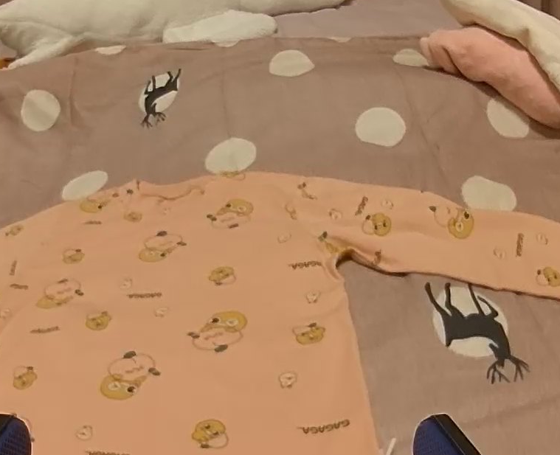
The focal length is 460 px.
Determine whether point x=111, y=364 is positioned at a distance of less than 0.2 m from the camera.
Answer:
nope
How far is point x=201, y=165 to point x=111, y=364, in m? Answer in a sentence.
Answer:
Point x=111, y=364 lies at a distance from point x=201, y=165 of about 0.314 m.
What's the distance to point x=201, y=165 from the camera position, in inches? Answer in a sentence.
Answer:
The estimated depth of point x=201, y=165 from the camera is 23.1 in.
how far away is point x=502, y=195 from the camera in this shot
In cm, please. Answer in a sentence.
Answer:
The camera is separated from point x=502, y=195 by 48.2 cm.
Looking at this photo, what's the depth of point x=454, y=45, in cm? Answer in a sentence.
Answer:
The estimated depth of point x=454, y=45 from the camera is 58.3 cm.
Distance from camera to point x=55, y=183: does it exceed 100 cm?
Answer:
nope
